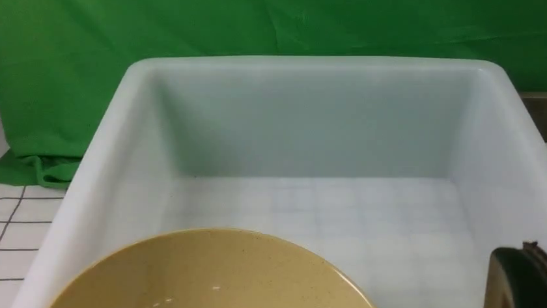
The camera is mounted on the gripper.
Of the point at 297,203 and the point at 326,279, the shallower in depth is the point at 326,279.
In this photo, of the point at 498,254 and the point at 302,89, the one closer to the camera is the point at 498,254.
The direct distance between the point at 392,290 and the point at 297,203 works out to 156 mm.
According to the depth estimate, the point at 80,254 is 447 mm from the camera.
